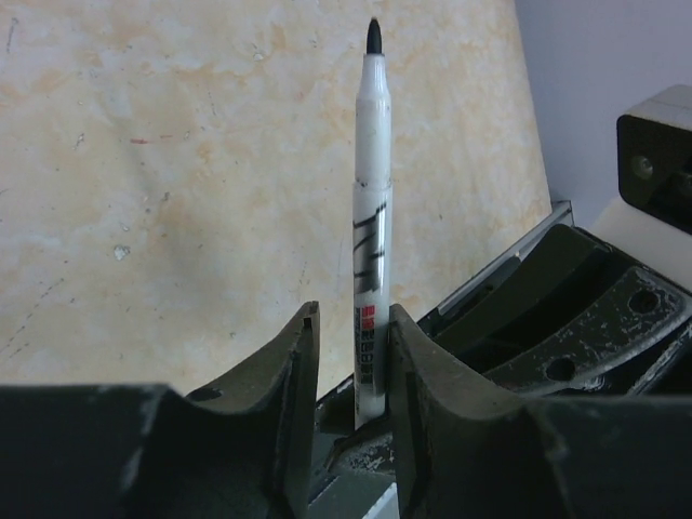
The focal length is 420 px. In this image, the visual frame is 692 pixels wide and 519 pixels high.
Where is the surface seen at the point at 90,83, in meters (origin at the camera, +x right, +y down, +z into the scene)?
(-0.147, -0.099, 0.235)

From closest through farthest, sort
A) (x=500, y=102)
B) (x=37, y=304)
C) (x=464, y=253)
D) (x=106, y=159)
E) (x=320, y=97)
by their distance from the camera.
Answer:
1. (x=37, y=304)
2. (x=106, y=159)
3. (x=320, y=97)
4. (x=464, y=253)
5. (x=500, y=102)

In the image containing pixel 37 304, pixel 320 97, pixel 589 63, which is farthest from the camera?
pixel 589 63

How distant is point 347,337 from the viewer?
364 millimetres

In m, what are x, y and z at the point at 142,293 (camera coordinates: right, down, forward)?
(-0.126, 0.020, 0.252)

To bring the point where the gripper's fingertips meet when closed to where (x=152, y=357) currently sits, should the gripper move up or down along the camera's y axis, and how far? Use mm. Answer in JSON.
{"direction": "down", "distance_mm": 40}

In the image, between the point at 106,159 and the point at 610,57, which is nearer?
the point at 106,159

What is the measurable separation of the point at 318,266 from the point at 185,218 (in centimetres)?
11.2

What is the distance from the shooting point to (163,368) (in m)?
0.261

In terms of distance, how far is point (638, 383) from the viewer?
13.3 cm

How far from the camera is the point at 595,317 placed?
0.137 m

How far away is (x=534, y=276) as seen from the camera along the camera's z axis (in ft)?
0.529

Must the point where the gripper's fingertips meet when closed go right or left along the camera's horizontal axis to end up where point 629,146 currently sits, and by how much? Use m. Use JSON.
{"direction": "right", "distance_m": 0.102}

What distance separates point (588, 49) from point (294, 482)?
701mm

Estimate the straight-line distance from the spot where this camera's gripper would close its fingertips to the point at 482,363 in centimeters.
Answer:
5.4

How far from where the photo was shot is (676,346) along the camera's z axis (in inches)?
4.97

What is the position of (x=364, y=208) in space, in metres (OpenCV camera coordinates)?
(0.003, -0.013, 0.102)

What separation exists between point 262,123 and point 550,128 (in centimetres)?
52.8

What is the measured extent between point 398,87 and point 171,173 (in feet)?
0.803

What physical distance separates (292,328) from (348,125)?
283mm

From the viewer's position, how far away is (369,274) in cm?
11.2

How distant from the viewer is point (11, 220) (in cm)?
21.1

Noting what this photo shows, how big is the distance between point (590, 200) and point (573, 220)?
44mm

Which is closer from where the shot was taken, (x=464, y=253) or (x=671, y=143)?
(x=671, y=143)

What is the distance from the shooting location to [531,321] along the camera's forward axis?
0.157 meters

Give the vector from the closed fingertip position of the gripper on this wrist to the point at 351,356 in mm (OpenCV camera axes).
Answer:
(-1, 64, 218)

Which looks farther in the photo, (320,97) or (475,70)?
(475,70)
